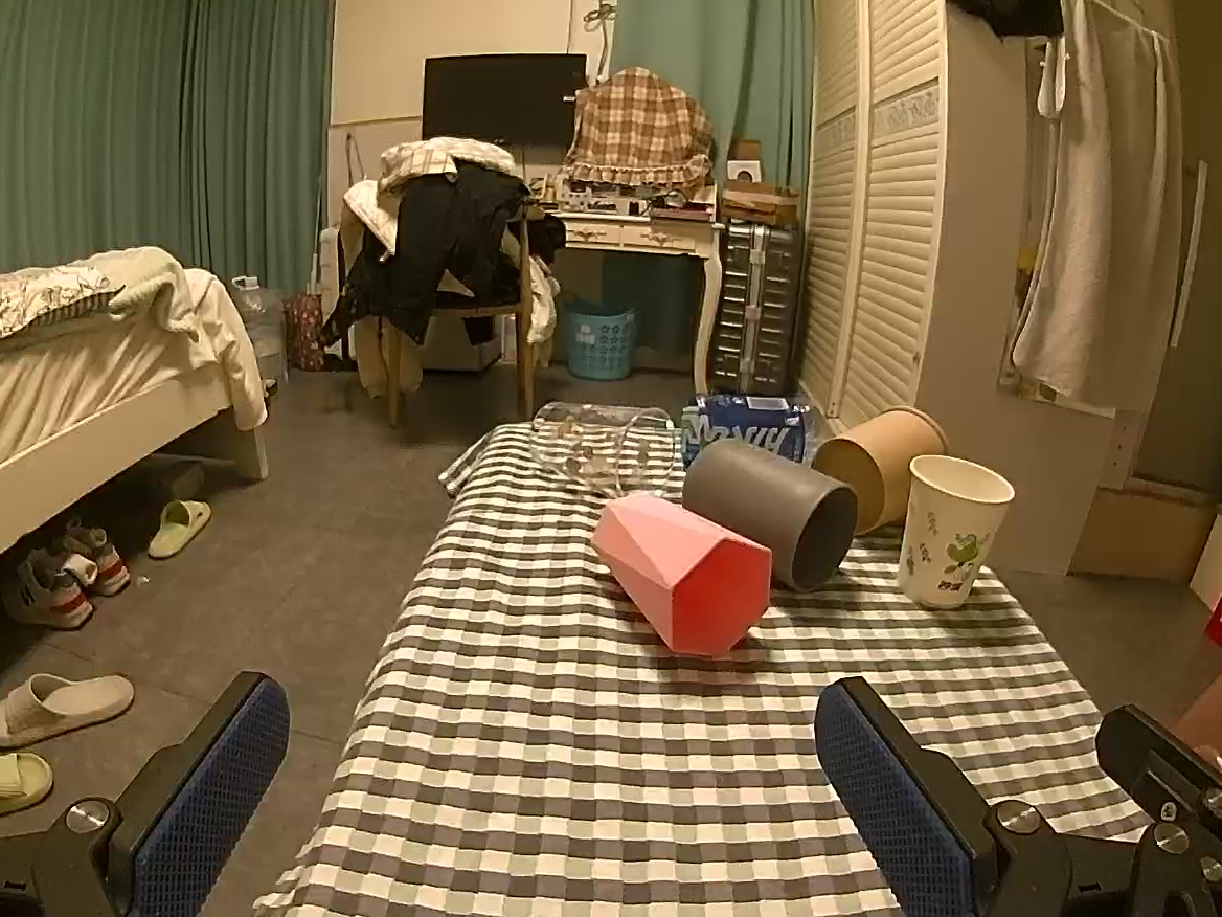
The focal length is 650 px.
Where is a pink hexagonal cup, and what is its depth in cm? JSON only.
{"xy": [692, 576], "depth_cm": 29.1}
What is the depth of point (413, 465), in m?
1.814
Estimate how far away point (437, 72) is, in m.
2.417
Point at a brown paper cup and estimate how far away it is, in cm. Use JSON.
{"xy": [873, 457], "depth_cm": 40.0}
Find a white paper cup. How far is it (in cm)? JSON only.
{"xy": [959, 500], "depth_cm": 31.5}
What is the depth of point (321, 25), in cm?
246.0
